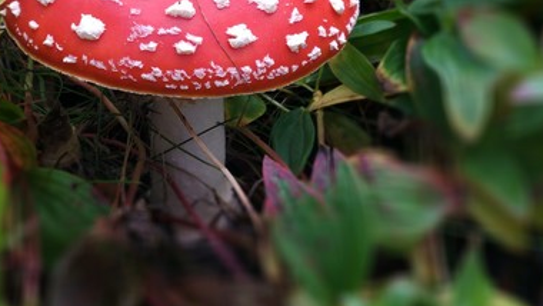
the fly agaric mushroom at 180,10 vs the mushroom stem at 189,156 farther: the mushroom stem
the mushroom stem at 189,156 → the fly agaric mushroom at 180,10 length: 0.092m
